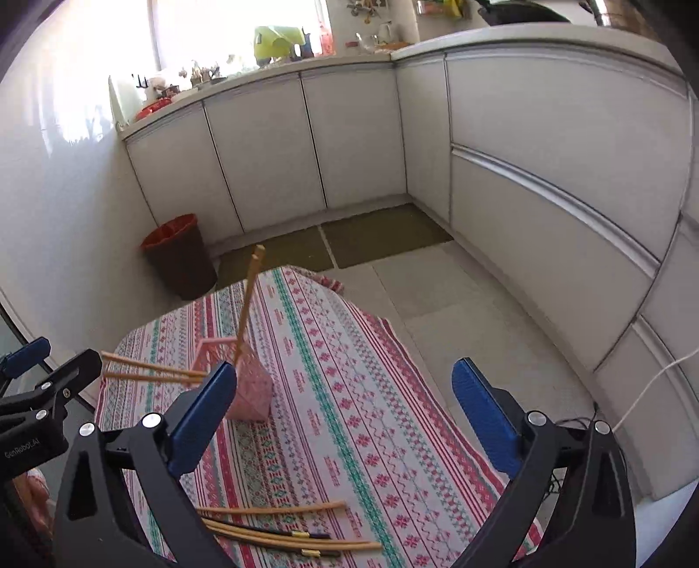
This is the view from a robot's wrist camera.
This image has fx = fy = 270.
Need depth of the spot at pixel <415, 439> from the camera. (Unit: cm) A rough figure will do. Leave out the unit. 28
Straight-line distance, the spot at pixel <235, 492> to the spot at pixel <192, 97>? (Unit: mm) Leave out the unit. 1221
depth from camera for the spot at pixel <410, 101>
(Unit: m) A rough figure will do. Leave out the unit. 0.88
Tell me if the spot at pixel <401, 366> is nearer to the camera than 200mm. no
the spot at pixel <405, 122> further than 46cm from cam yes
